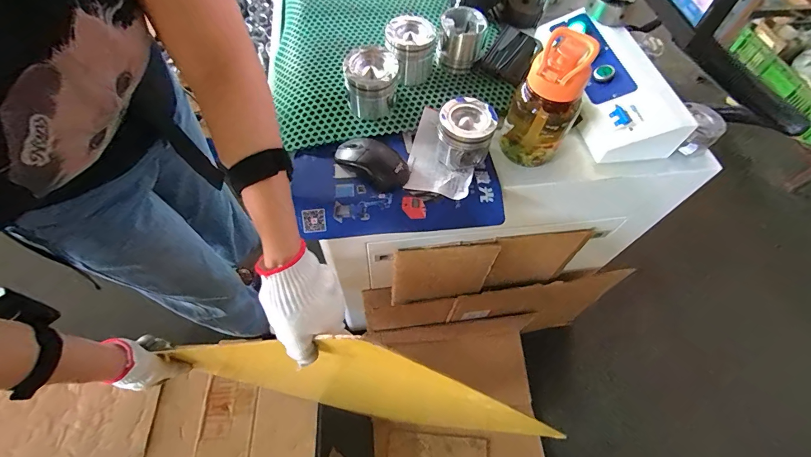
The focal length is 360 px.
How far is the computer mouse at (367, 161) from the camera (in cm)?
52.6
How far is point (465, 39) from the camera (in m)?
0.581
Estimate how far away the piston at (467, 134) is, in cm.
52.8
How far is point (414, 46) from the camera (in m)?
0.551
